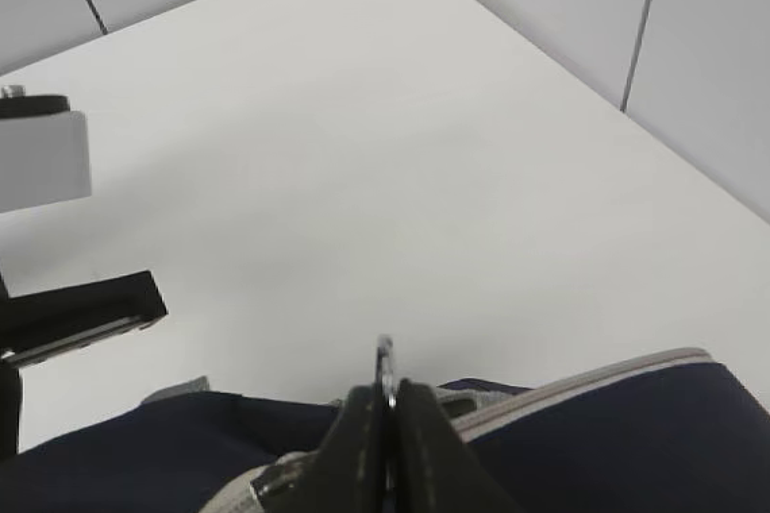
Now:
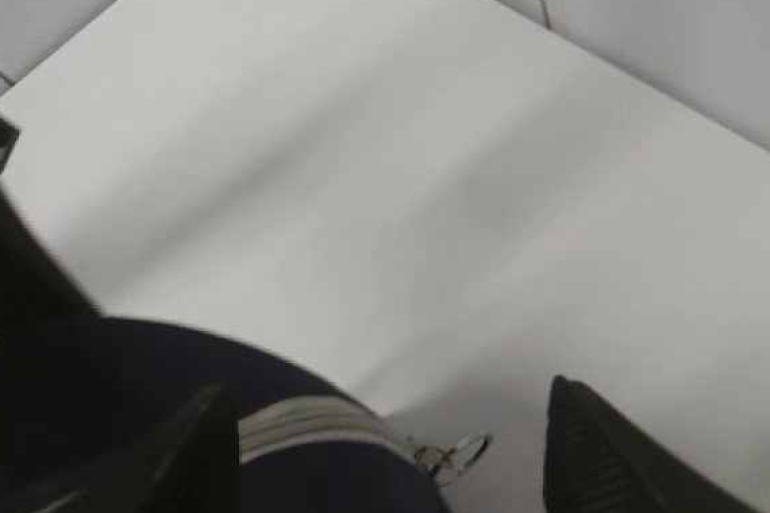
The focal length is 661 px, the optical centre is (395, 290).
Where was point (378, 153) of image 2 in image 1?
[467, 171]
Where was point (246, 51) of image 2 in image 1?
[344, 65]
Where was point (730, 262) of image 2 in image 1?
[746, 302]
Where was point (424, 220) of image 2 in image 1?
[506, 229]
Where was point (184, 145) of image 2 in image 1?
[282, 125]
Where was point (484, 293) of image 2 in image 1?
[556, 291]
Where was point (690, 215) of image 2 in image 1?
[718, 266]
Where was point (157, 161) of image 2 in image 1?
[254, 133]
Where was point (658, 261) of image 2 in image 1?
[694, 292]
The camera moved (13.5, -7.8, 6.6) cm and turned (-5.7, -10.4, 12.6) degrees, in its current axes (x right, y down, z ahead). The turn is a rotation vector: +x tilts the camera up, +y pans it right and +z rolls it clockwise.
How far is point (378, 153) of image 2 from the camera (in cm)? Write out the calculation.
In image 1: (467, 171)
Lens distortion: small
With the camera's turn undone = (467, 171) rotated by (5.7, 10.4, -12.6) degrees = (557, 69)
Disparity in x = 557 - 378 = 179 px
Pixels from centre = 557 - 395 = 162 px
Depth = (focal length * move right - pixels from centre * move ahead) / disparity = (661 * 13.5 - 162 * 6.6) / 179 = (8923.5 - 1069.2) / 179 = 7854.3 / 179 = 43.9 cm
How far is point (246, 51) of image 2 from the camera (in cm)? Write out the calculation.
In image 1: (344, 65)
Lens distortion: small
With the camera's turn undone = (344, 65) rotated by (5.7, 10.4, -12.6) degrees = (407, -6)
Disparity in x = 407 - 246 = 161 px
Pixels from centre = 407 - 395 = 12 px
Depth = (focal length * move right - pixels from centre * move ahead) / disparity = (661 * 13.5 - 12 * 6.6) / 161 = (8923.5 - 79.2) / 161 = 8844.3 / 161 = 54.9 cm
